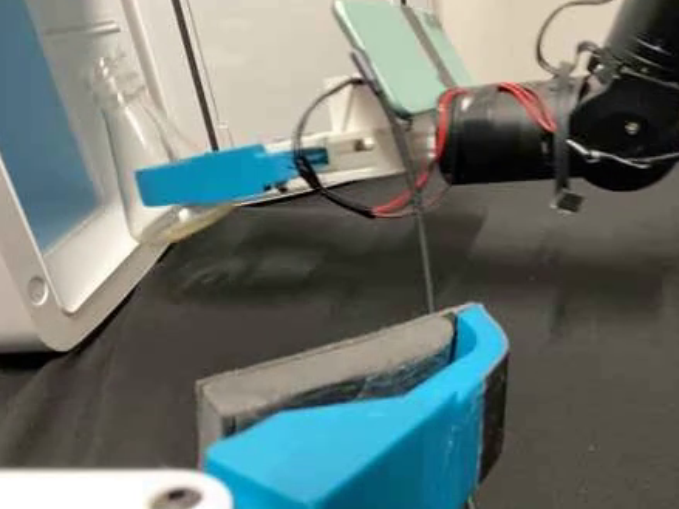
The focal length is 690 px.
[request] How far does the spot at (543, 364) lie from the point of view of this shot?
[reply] 36.7 centimetres
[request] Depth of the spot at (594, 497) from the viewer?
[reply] 28.4 centimetres
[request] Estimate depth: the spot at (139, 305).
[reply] 50.2 centimetres
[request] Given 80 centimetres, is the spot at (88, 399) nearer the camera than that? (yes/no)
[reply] yes
